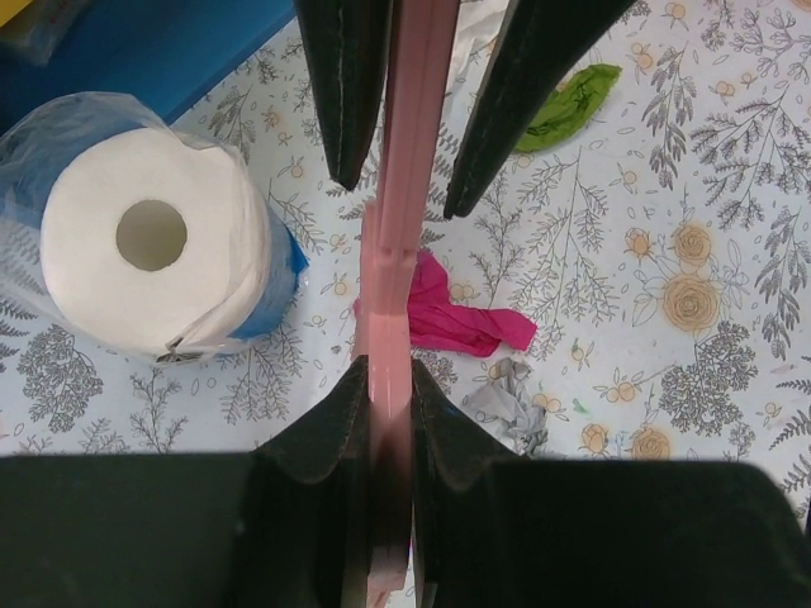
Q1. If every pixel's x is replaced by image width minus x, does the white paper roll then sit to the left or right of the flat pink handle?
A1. Right

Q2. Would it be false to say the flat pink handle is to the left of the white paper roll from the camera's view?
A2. Yes

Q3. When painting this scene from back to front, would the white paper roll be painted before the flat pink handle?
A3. Yes

